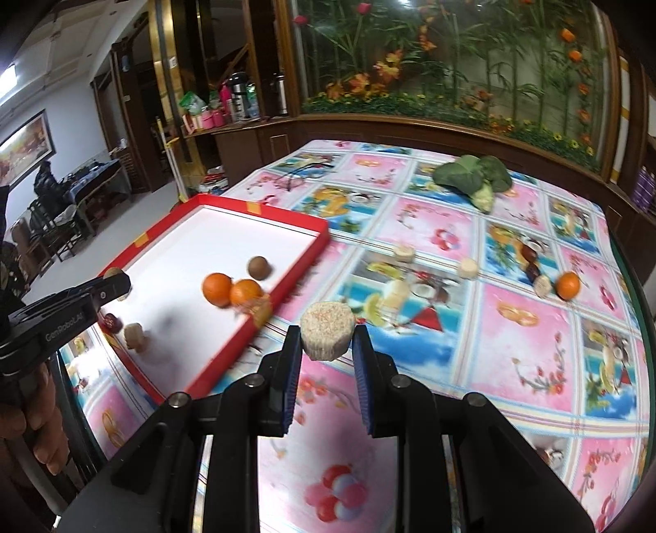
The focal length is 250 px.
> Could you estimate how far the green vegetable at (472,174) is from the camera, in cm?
33.2cm.
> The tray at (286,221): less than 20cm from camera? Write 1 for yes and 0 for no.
0
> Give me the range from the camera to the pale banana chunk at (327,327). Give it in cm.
10.9cm.
